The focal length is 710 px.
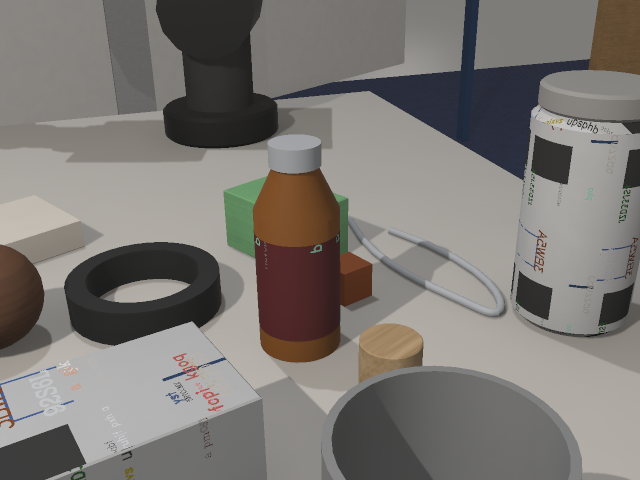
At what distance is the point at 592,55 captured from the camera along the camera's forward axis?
9.150 ft

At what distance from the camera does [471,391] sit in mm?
232

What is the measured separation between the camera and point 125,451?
26.1 cm

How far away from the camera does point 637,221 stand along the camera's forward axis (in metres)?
0.41

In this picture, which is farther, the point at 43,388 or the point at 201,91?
the point at 201,91

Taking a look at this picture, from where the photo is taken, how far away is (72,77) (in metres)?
3.63

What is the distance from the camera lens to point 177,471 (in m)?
0.28

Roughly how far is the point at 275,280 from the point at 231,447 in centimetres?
13.3

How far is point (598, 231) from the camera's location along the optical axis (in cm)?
41.1

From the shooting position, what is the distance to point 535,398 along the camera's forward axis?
21.8cm

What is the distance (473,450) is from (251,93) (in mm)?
662

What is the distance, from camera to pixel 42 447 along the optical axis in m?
0.26

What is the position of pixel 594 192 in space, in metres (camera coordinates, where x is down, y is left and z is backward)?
(-0.027, -0.155, -0.402)

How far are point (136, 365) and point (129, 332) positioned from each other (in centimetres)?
13.8

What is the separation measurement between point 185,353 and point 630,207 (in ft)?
0.86

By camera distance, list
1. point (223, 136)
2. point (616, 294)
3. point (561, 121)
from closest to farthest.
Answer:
point (561, 121), point (616, 294), point (223, 136)

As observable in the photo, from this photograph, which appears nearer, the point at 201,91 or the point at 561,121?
the point at 561,121

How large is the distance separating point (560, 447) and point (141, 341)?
0.19m

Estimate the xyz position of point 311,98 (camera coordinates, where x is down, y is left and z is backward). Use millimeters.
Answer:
(-202, 12, -1014)

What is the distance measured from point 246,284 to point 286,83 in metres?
4.39

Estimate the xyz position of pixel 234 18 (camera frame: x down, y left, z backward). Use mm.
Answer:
(-236, 91, -757)

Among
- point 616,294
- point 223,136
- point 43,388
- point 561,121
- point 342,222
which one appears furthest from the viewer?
point 223,136

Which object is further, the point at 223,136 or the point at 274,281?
the point at 223,136
